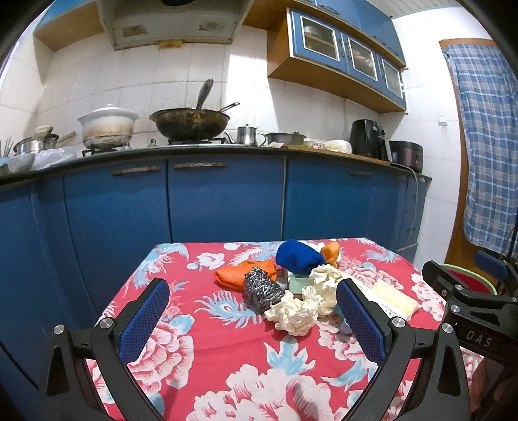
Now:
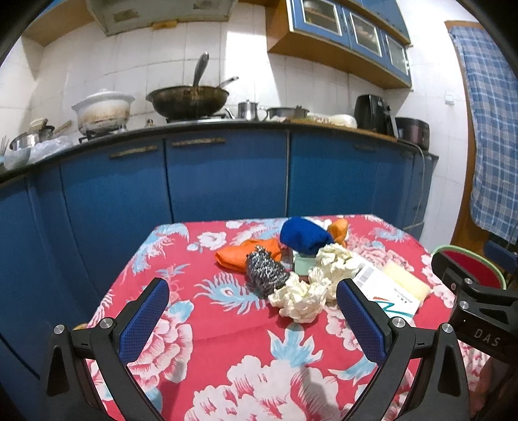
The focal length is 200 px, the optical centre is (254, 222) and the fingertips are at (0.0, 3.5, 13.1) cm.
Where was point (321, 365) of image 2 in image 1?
[314, 373]
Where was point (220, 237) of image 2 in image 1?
[219, 257]
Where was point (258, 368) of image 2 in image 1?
[256, 375]
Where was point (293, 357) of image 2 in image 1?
[288, 366]
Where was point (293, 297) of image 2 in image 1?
[288, 311]
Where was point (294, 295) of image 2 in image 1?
[288, 310]
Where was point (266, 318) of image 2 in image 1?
[263, 331]
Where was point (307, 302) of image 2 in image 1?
[301, 316]
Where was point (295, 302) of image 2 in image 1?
[290, 316]
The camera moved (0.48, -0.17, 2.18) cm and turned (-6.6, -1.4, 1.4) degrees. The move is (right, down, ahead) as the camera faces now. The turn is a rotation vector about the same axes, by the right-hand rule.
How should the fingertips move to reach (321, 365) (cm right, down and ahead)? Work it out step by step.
Match in image 1: (314, 373)
Lens distortion: too large to triangulate
Estimated depth ≈ 13.8 cm
Right of the camera ≈ 6.0 cm
Down from the camera ≈ 12.8 cm
From the fingertips = (right, down, depth) − fingertips = (6.0, 12.8, 13.8) − (0.0, 3.5, 13.1) = (6.0, 9.3, 0.7) cm
Between the fingers? no
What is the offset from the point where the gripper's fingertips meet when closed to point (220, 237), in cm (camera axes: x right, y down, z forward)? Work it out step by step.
Match in image 1: (219, 257)
Lens distortion: small
Corrected for the turn = (219, 257) rotated by (6.6, 1.4, -1.4) degrees = (225, 234)
Shift in x = 225 − 220 = 5 px, too small to triangulate
Estimated depth ≈ 38.1 cm
Right of the camera = (x − centre x) × depth ÷ focal length = (220 − 254) × 38.1 ÷ 200 = -6.5 cm
Down from the camera = (y − centre y) × depth ÷ focal length = (237 − 222) × 38.1 ÷ 200 = 2.9 cm
From the fingertips = (right, down, depth) − fingertips = (-6.5, 2.9, 38.1) − (0.0, 3.5, 13.1) = (-6.5, -0.6, 25.0) cm
Between the fingers? no
